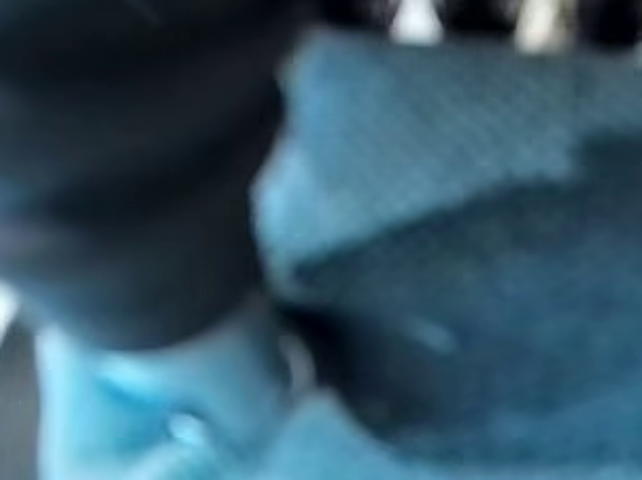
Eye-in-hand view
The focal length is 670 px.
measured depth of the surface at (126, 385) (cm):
11
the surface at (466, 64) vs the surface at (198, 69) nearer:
surface at (198, 69)
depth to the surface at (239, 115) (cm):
8
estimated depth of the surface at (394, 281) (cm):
10
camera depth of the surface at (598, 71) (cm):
10
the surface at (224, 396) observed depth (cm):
11
